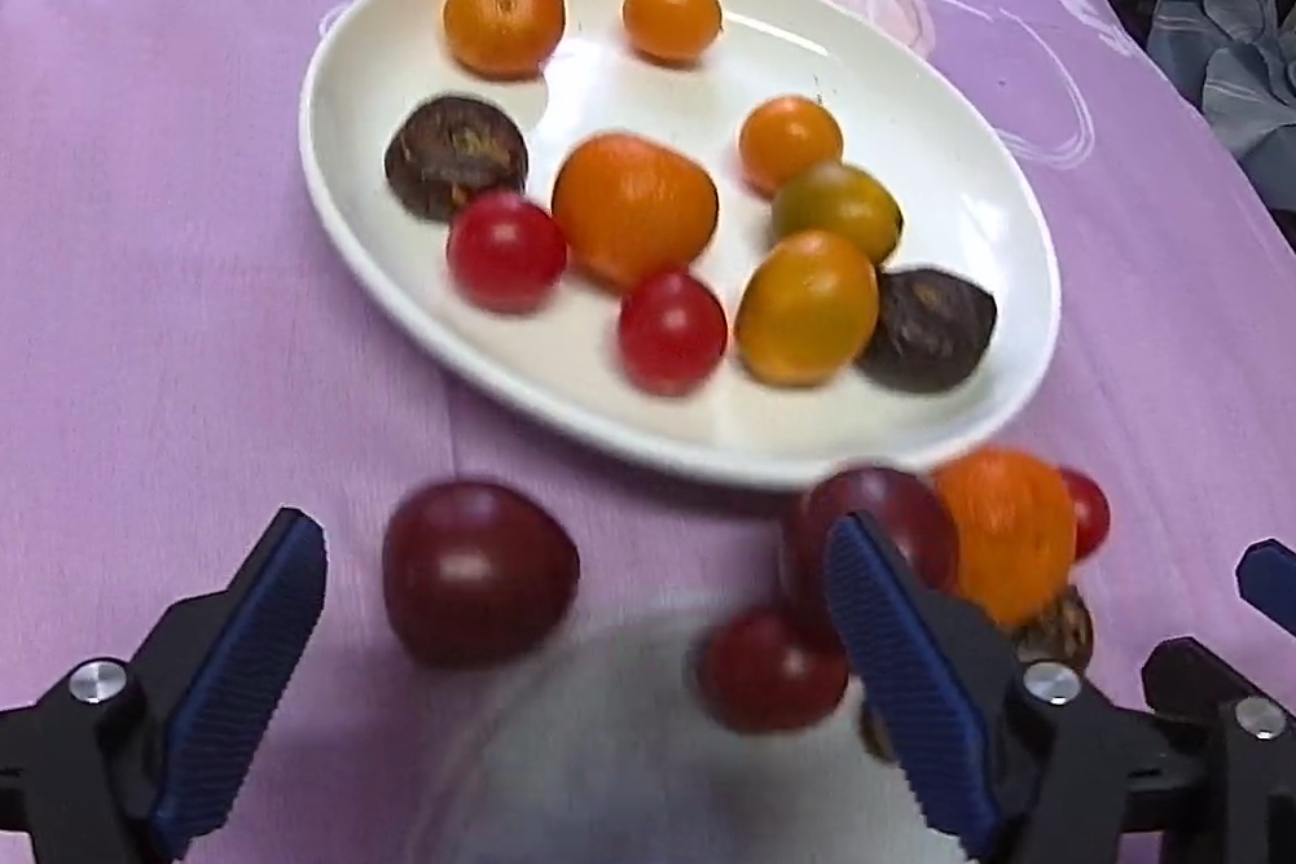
To pick up the dark plum at (479, 570), how wide is it across? Give it in millimeters. Format: JSON Answer: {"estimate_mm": 40}
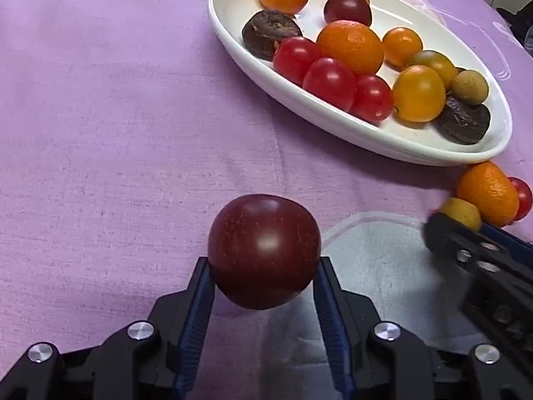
To pick up the plum at (264, 251), how wide is it across? Give it in millimeters. Format: JSON Answer: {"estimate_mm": 36}
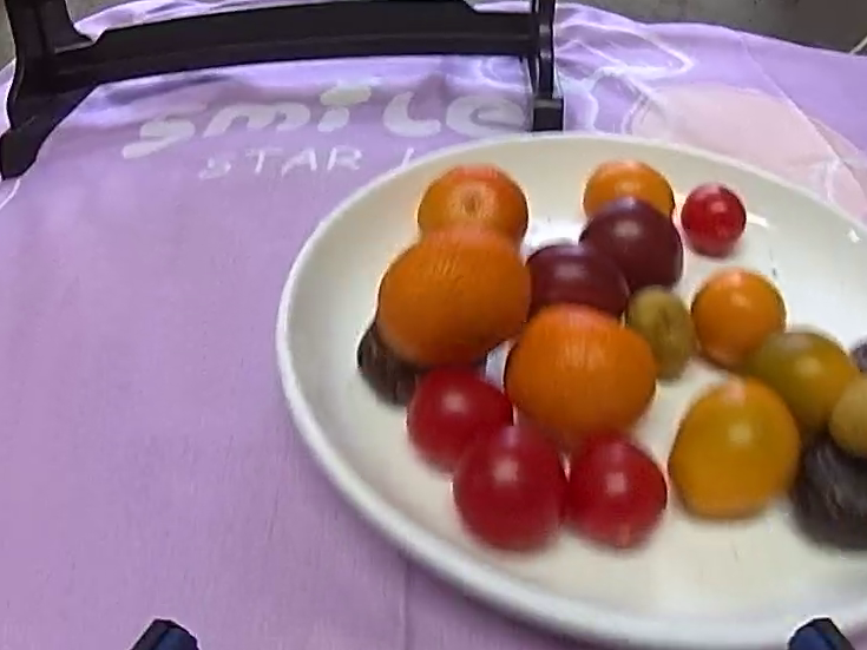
To pick up the red tomato at (508, 485), how wide is it across? Give it in millimeters. Format: JSON Answer: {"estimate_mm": 29}
